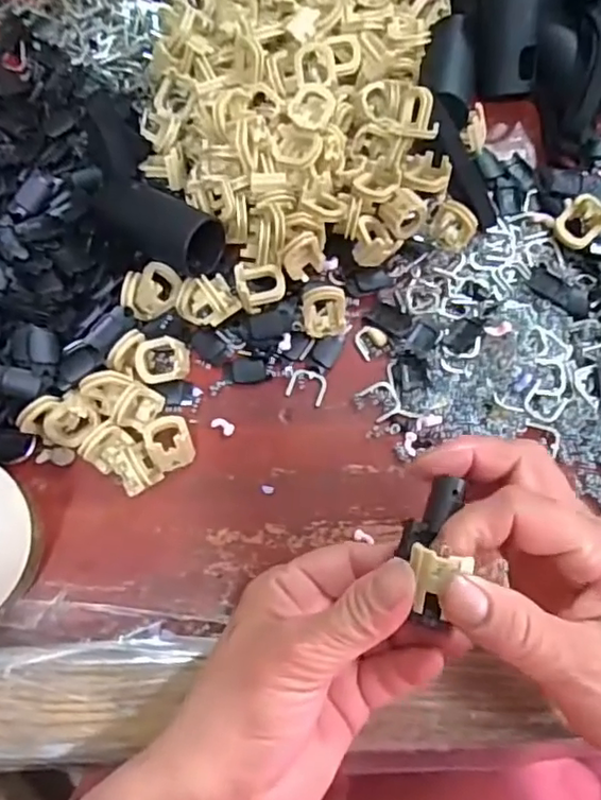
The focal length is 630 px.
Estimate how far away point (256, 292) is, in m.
0.315
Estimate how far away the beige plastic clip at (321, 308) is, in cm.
31.8
